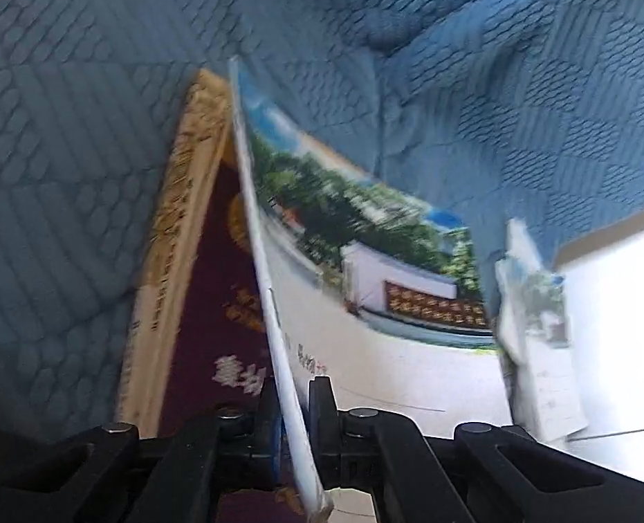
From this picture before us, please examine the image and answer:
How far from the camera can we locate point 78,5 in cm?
22.6

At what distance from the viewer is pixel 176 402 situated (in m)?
0.192

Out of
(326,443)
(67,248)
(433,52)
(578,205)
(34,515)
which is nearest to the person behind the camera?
(34,515)

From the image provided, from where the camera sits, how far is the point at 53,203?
196 mm

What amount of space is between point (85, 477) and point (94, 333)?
0.135m

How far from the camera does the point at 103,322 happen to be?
0.650 feet

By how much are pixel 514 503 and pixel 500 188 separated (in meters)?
0.519

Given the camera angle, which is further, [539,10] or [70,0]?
[539,10]

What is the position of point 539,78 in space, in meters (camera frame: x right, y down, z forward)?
(0.200, -0.167, 0.423)

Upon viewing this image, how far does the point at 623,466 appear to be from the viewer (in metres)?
0.559

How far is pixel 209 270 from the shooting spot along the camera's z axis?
0.225 m

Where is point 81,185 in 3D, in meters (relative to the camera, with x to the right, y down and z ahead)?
(-0.105, -0.033, 0.208)

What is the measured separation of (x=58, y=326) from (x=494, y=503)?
171 millimetres

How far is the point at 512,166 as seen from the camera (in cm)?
52.6

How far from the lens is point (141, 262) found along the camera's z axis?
22.1 centimetres

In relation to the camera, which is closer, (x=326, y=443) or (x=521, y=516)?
(x=521, y=516)

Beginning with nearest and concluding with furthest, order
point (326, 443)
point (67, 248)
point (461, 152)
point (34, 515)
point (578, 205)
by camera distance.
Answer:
point (34, 515)
point (326, 443)
point (67, 248)
point (461, 152)
point (578, 205)

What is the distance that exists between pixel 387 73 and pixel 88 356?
1.160ft

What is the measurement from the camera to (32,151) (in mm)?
193

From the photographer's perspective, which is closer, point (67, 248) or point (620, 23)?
point (67, 248)

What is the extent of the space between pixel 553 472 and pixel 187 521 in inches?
2.39

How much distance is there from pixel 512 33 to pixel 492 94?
0.239 ft

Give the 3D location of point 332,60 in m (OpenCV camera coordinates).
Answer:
(0.009, -0.156, 0.381)
